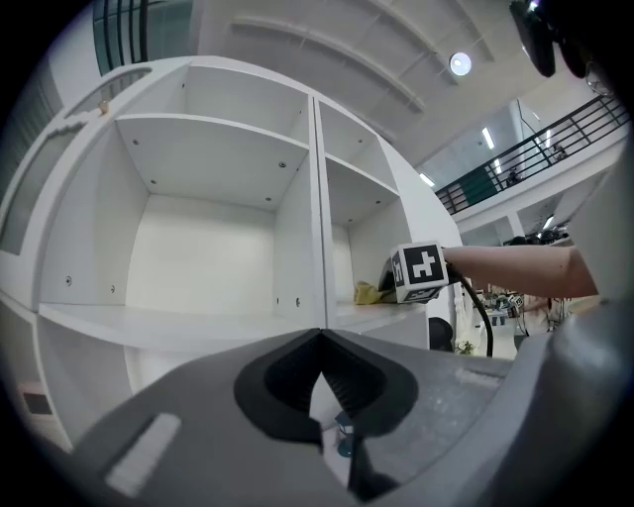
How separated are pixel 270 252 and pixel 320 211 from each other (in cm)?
23.4

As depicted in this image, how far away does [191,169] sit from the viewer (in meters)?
0.239

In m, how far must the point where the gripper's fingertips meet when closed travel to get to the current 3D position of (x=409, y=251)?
0.157

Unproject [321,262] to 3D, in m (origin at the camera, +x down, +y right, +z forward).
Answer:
(0.011, 0.003, 0.196)

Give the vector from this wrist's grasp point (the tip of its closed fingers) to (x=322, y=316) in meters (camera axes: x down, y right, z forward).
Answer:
(0.023, -0.004, 0.067)

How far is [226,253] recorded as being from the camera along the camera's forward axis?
0.344 m

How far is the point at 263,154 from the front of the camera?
0.804 ft

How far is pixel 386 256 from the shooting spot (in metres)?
0.413

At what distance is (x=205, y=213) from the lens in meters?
0.337

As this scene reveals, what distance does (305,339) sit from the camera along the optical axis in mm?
90

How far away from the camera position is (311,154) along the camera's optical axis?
0.244 m

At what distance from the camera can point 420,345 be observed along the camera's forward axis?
300 mm

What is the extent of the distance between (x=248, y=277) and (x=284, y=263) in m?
0.131

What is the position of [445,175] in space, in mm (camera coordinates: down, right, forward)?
(-2322, 3701, 3291)

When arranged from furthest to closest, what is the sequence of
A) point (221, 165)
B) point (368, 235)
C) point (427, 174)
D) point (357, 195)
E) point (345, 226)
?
point (427, 174)
point (345, 226)
point (368, 235)
point (357, 195)
point (221, 165)

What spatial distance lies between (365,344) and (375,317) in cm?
16.4

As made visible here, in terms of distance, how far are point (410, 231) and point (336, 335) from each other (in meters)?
0.366

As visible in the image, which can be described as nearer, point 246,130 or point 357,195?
point 246,130

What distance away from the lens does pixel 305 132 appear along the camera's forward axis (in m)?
0.284

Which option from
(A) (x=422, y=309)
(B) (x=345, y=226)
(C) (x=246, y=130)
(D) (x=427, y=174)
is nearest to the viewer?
(C) (x=246, y=130)

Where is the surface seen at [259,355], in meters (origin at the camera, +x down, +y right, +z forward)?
(0.050, -0.029, 0.062)

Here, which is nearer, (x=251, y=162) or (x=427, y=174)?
(x=251, y=162)

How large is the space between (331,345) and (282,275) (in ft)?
0.750

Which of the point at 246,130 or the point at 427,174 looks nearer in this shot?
the point at 246,130

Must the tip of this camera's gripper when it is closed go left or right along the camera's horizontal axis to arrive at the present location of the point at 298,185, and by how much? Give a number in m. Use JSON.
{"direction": "left", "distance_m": 0.047}

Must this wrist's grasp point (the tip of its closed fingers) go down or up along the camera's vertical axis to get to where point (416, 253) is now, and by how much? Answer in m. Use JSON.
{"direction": "up", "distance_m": 0.055}

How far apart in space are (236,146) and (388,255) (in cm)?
44.7
